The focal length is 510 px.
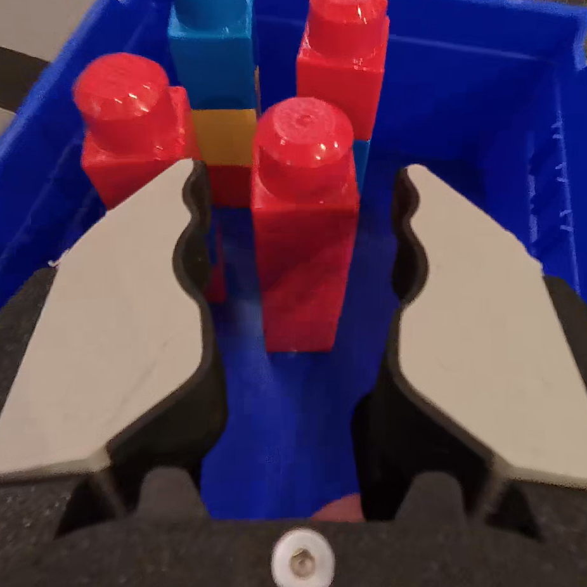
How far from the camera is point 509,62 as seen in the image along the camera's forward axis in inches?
9.05

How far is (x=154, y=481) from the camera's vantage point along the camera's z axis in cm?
6.3

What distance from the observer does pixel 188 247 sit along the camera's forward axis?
0.317ft

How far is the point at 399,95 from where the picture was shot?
0.854 ft

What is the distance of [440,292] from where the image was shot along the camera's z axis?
0.287 ft

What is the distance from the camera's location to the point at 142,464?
0.229 ft
